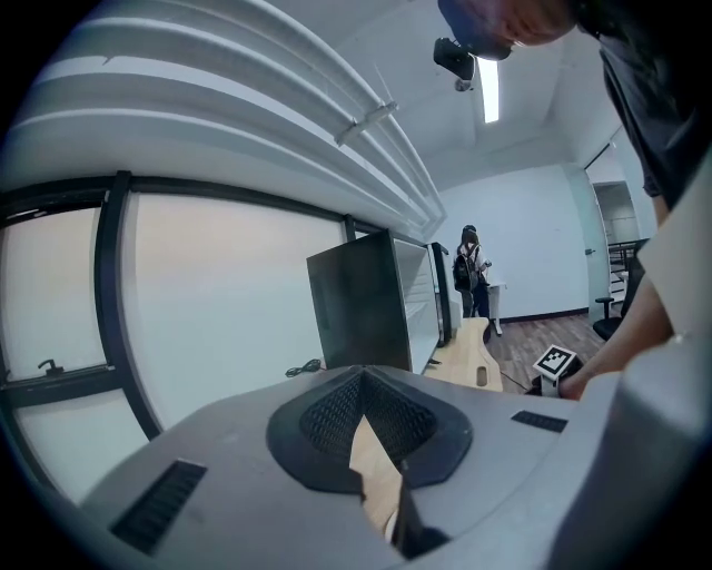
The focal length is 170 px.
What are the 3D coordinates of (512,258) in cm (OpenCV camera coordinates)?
(251.8, -42.2, 218.6)

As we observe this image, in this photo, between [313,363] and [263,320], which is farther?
[263,320]

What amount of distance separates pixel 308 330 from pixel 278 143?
1190 mm

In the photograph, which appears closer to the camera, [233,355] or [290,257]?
[233,355]

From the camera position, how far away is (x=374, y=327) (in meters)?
0.459

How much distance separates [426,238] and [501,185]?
1646 mm

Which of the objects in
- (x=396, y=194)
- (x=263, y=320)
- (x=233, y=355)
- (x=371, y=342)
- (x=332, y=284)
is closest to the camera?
(x=371, y=342)

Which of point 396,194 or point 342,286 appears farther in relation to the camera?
point 396,194

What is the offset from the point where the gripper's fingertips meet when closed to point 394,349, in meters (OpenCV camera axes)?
(0.087, 0.120, 0.319)

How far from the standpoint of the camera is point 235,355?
72.6cm

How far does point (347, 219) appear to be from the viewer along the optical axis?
5.211ft

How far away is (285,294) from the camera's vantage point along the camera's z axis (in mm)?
1025

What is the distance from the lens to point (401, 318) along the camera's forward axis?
16.17 inches

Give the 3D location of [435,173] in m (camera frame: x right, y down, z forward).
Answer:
(1.445, -2.104, 2.678)

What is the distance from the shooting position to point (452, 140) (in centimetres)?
208.0

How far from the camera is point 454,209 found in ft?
8.674

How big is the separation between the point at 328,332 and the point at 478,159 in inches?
141.76

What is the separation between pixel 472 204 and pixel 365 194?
2.249 m

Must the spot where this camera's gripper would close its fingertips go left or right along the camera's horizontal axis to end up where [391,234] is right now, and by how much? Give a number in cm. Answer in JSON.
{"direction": "right", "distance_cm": 7.3}

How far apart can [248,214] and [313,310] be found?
76.6 cm

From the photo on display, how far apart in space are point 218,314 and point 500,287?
340.3 cm

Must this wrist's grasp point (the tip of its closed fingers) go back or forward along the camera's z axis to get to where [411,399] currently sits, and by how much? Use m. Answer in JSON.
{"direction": "back", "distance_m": 0.042}

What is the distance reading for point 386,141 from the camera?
3.237 feet

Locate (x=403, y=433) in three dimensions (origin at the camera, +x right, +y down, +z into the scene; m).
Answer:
(0.023, 0.076, 0.067)

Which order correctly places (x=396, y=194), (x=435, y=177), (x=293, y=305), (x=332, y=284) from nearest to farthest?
(x=332, y=284) → (x=293, y=305) → (x=396, y=194) → (x=435, y=177)

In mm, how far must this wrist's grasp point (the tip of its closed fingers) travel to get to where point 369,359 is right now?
409

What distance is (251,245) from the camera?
88.8cm
